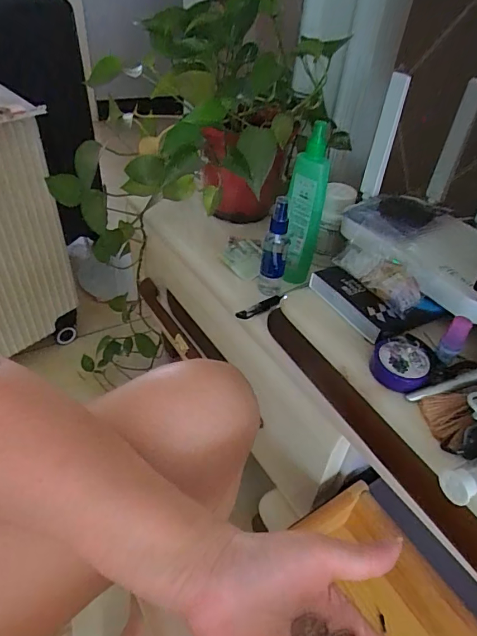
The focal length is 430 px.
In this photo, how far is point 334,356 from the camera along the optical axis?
0.425m

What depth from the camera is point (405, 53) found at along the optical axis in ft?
2.604

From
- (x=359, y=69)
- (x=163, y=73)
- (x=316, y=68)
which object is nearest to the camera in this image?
(x=163, y=73)

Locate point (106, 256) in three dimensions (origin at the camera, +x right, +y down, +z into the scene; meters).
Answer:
(-0.211, -0.098, 0.690)

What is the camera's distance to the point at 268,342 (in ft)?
1.673

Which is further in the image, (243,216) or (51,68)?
(51,68)

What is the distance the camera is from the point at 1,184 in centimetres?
74.2

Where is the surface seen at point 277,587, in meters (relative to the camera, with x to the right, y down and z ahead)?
(0.022, 0.153, 0.244)

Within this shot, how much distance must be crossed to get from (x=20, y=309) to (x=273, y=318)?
2.058ft

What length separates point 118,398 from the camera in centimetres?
34.2

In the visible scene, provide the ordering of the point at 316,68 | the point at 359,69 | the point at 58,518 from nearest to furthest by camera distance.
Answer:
the point at 58,518, the point at 316,68, the point at 359,69

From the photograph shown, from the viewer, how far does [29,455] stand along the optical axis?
25.9cm

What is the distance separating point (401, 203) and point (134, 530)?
1.488 feet

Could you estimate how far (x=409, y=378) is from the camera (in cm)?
36.9

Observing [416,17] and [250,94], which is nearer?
[250,94]

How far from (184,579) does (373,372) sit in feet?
0.770

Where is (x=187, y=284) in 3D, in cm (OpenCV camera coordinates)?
(-8.3, -5.4, 70.0)

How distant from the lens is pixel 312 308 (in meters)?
0.463

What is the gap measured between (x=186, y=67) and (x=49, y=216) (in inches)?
17.14

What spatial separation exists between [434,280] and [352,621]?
302mm

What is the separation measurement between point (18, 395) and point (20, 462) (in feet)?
0.138

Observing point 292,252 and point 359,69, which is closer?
point 292,252

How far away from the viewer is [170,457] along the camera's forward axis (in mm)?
312
